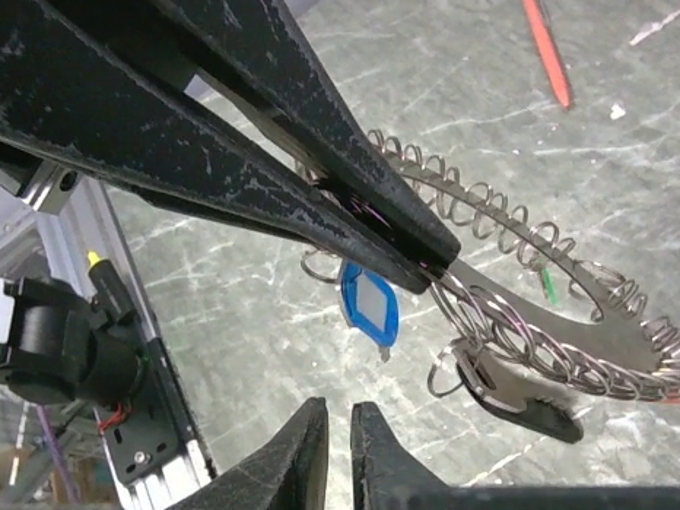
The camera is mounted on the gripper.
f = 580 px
After releasing the black-headed key @ 534,414, which way in the camera image should the wrist move to get to the blue-tagged key @ 366,298, right or left?
Answer:
Left
For someone behind the camera facing the same way, is the black-headed key @ 534,414 on their left-hand side?
Answer:
No
